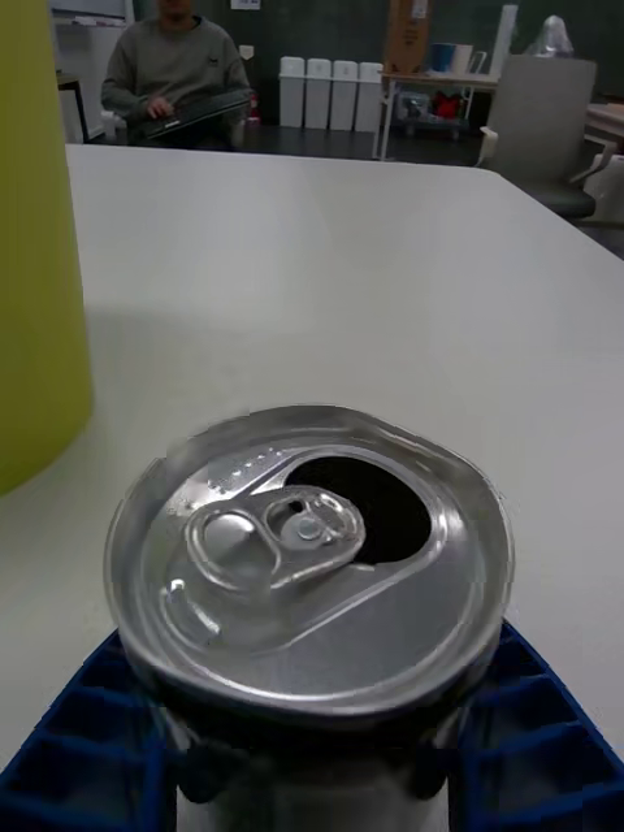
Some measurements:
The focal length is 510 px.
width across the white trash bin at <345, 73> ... 225 millimeters
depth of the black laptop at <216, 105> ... 1900 millimeters
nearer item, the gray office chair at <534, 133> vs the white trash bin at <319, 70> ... The gray office chair
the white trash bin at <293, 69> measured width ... 225 millimeters
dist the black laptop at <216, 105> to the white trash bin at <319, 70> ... 3604 millimeters
